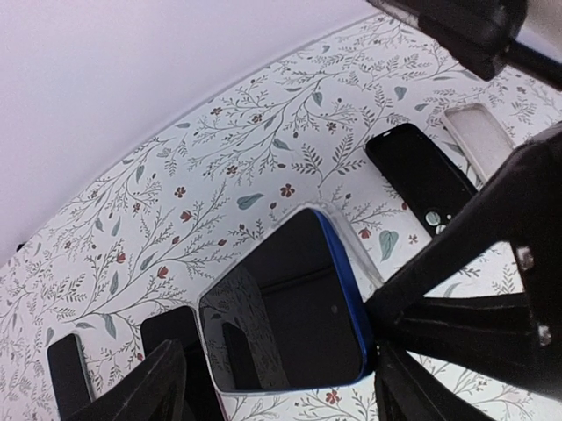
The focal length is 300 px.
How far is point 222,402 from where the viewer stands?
0.784 ft

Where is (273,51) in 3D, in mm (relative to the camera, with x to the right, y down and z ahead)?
(-8, -274, 480)

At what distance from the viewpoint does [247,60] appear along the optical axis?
18.47 inches

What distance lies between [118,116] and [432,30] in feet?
1.524

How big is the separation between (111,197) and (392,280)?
0.430 meters

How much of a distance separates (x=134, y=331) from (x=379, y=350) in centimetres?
29.8

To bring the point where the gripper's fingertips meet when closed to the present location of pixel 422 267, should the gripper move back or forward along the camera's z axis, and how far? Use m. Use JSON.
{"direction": "back", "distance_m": 0.018}

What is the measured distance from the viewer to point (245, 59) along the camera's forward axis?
1.527 ft

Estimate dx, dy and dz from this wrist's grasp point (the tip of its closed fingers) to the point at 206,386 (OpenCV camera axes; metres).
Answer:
(-0.068, 0.118, 0.149)

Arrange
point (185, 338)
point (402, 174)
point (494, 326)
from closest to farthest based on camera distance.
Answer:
point (494, 326) < point (185, 338) < point (402, 174)

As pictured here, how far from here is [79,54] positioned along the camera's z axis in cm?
31.0

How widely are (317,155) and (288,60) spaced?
0.718 feet

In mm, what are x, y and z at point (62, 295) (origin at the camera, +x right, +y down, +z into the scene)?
(-309, 127, 341)

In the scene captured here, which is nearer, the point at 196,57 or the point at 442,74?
the point at 442,74

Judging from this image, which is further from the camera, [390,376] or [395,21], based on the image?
[395,21]

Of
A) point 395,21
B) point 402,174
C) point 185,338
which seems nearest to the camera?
point 185,338

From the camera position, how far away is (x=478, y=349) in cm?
6.6

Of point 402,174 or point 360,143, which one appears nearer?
point 402,174

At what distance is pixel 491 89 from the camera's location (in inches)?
13.50

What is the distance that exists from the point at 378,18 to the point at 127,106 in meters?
0.485

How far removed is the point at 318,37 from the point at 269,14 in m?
0.115

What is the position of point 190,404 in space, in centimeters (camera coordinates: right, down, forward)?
(-8.4, 18.9, 23.5)

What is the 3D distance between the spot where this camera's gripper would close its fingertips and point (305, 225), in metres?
0.052

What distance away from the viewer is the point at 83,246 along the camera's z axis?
373mm

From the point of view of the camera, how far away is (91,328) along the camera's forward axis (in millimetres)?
307

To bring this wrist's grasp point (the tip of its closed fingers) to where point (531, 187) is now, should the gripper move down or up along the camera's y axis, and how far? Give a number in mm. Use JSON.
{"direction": "up", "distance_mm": 56}

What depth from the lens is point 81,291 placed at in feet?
1.105
